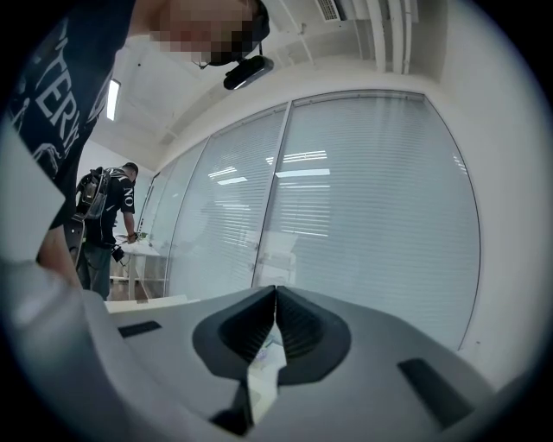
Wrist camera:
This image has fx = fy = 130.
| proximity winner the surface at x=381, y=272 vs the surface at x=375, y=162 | surface at x=381, y=272 |
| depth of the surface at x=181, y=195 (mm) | 1245 |
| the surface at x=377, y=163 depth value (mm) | 500 |
